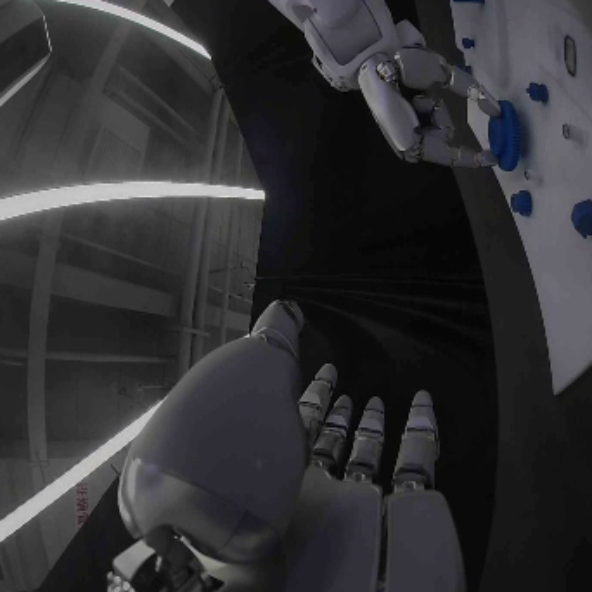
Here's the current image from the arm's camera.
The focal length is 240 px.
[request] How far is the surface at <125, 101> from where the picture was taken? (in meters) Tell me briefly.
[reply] Roughly 1.94 meters.
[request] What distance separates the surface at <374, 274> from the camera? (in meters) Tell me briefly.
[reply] 1.14 meters, roughly.
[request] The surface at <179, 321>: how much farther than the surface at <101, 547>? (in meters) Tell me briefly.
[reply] Approximately 1.83 meters.
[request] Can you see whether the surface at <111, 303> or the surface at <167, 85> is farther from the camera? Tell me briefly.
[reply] I'd go with the surface at <167, 85>.
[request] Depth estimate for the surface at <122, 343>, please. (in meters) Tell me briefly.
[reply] About 1.95 meters from the camera.
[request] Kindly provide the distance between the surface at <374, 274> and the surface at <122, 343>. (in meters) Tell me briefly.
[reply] Somewhere around 2.35 meters.
